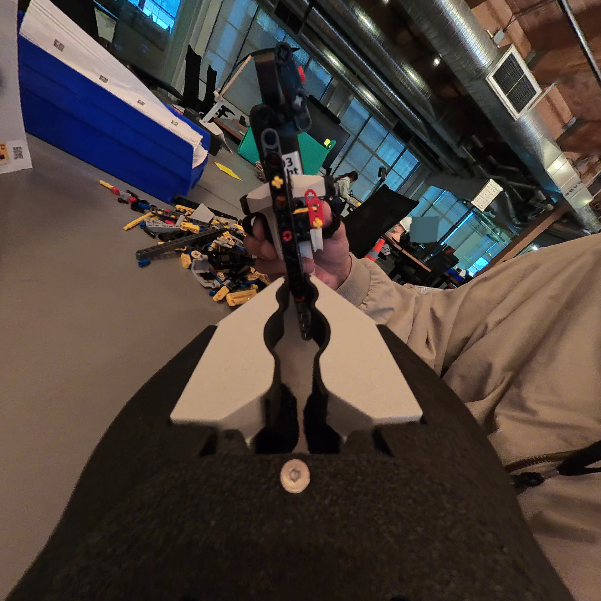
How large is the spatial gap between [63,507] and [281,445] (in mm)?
130

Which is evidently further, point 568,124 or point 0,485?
point 568,124

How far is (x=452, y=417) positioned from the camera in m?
0.06

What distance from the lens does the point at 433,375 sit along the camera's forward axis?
76mm

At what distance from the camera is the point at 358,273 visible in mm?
376

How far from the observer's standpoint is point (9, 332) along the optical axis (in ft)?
0.52

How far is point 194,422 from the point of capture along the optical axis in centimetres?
6.3

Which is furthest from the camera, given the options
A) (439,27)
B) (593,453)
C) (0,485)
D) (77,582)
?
(439,27)

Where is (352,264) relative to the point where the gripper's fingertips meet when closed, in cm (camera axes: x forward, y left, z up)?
(20.4, -7.3, 3.6)

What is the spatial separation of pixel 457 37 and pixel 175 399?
420.3cm

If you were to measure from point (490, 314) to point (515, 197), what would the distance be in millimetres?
6337

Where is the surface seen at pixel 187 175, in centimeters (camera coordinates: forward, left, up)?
(38.4, 17.2, 19.0)

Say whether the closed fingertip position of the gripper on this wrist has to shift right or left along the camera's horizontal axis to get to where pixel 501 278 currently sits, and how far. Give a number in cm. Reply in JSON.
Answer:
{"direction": "right", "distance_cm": 32.1}

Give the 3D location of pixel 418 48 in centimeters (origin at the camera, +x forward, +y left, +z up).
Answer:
(377.1, -177.2, 377.1)

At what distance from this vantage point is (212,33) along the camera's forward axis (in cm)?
497.5

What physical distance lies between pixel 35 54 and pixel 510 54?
165.78 inches

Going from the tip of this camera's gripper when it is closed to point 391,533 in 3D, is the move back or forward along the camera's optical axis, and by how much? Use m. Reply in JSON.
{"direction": "back", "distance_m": 0.110}

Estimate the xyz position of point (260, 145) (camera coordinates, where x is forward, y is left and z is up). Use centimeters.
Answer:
(11.1, 1.8, 6.8)

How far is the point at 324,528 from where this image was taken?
43mm

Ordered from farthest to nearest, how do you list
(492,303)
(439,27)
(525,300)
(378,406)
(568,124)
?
1. (568,124)
2. (439,27)
3. (492,303)
4. (525,300)
5. (378,406)

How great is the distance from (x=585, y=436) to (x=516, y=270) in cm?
23.4

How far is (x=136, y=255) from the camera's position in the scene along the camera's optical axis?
10.63 inches

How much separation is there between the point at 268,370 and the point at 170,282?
243mm

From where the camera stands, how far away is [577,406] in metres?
0.28

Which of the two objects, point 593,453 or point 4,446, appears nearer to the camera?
point 4,446

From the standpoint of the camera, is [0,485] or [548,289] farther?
[548,289]

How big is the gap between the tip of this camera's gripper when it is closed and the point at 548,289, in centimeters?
39.1
